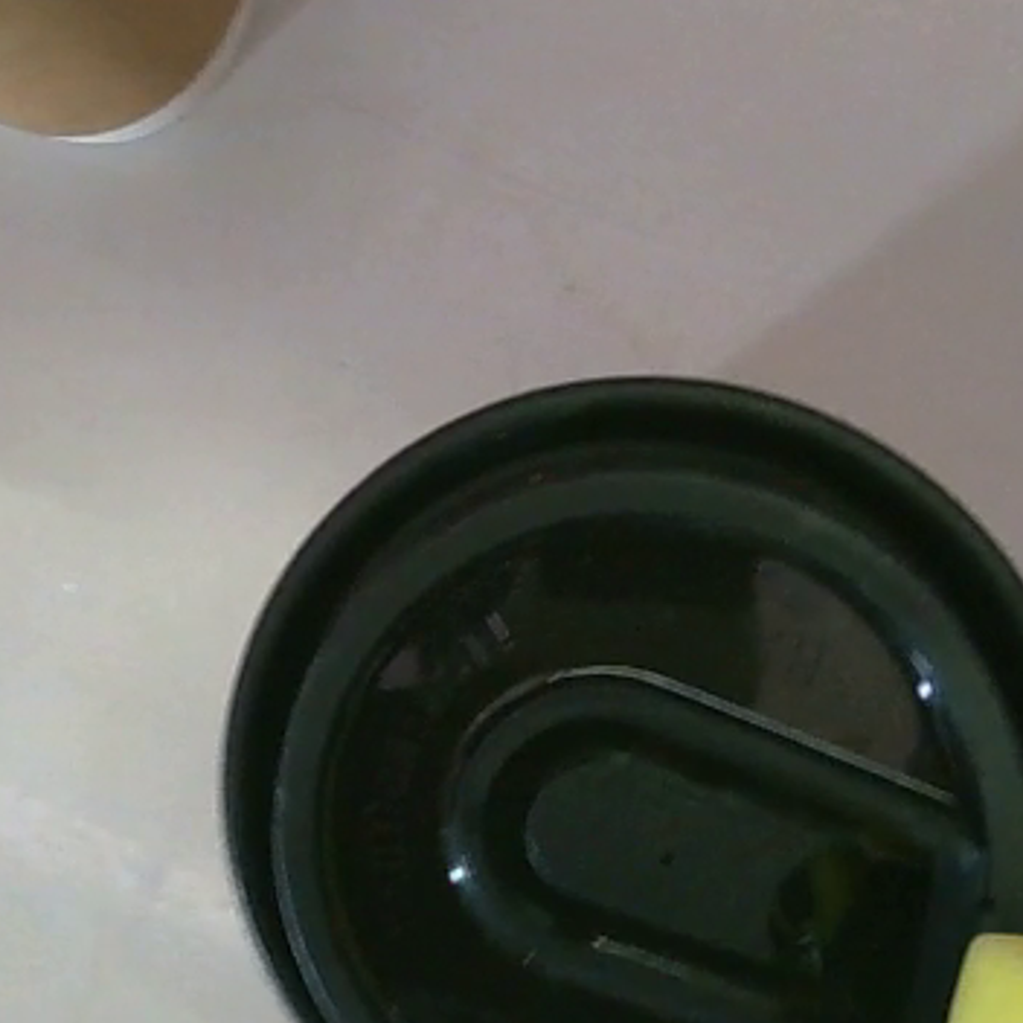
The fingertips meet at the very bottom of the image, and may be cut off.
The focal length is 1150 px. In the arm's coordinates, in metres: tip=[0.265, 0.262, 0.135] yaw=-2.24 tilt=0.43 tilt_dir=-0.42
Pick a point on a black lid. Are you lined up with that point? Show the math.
Black lid: at (652, 791)
Spot straight below the gripper: (482, 902)
Gap right in the picture ≈ 0.016 m
Gap up in the picture ≈ 0.012 m
Picture right, in the arm's axes = (cos(yaw), sin(yaw)) = (cos(-2.24), sin(-2.24)) = (-0.620, -0.784)
Picture up, in the arm's axes = (-sin(yaw), cos(yaw)) = (0.784, -0.620)
Move = gap right · picture right + gap up · picture up = 0.016 · (-0.620, -0.784) + 0.012 · (0.784, -0.620) = (-0.001, -0.020) m
Target = tip + move = (0.265, 0.262) + (-0.001, -0.020) = (0.264, 0.242) m
Distance to move = √((-0.001)² + (-0.020)²) = 0.02002 m
Lined up (within 0.02 m)? 0.02002 ≥ 0.02, so no
